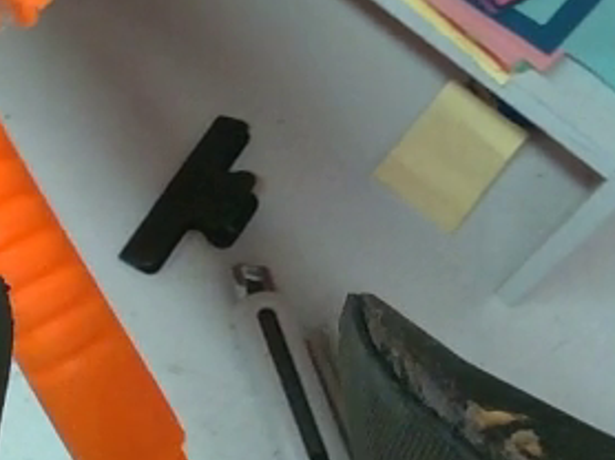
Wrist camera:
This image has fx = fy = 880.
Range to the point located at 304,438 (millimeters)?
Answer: around 385mm
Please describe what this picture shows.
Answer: The picture shows a white surface holding several small items, including a black clip and a yellow paper note, with orange ridged material at the left and a worn dark object in the foreground.
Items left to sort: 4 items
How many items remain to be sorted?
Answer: 4 items
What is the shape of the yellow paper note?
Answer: The yellow paper note is roughly square.
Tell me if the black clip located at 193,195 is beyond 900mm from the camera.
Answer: no
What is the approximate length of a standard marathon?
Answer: A standard marathon is approximately 42.2 kilometres long.
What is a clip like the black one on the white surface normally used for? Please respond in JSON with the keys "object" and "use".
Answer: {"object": "black clip", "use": "holding sheets of paper together or keeping bags closed"}
